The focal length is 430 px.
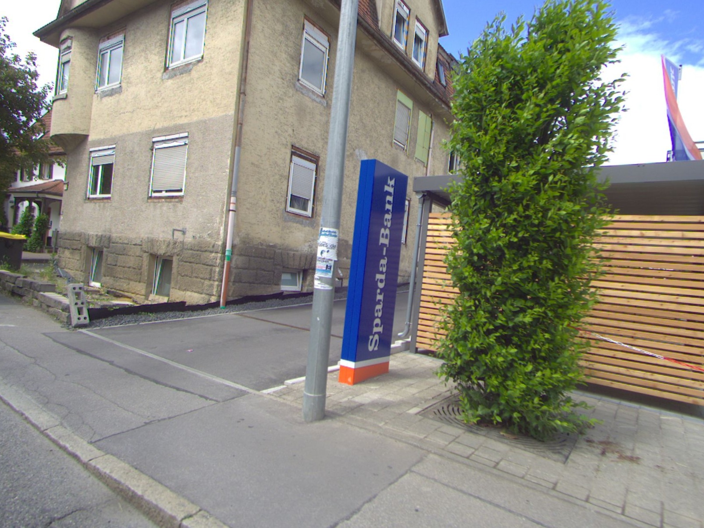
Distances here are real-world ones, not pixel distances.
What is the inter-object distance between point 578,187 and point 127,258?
37.8 ft

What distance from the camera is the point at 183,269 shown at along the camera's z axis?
1038 centimetres

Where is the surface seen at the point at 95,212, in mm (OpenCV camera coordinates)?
(-7727, -1478, 13165)

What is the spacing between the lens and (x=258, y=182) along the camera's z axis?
1039cm

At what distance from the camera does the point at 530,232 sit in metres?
3.68

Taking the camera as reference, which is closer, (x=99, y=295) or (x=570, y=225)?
(x=570, y=225)

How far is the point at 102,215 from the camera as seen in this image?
12912 millimetres

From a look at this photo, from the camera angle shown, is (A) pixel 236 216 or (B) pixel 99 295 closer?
(A) pixel 236 216

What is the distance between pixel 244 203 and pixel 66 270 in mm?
7999

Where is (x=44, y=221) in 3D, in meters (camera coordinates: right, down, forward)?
(-17.40, -2.33, 24.68)

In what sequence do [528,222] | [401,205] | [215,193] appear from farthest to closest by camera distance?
[215,193]
[401,205]
[528,222]

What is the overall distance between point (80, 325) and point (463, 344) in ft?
20.8

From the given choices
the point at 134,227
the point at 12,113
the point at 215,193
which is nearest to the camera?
the point at 215,193

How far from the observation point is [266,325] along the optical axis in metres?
8.32

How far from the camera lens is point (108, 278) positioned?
1247 cm

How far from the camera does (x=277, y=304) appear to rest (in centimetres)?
1082

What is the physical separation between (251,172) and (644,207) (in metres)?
7.79

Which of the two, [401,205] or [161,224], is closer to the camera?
[401,205]

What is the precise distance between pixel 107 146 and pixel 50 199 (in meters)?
15.6

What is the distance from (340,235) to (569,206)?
1916mm

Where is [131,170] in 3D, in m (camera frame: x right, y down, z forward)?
(-6.07, -2.48, 12.05)

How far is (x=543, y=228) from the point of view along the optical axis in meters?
3.69

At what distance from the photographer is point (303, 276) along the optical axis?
12.2 meters
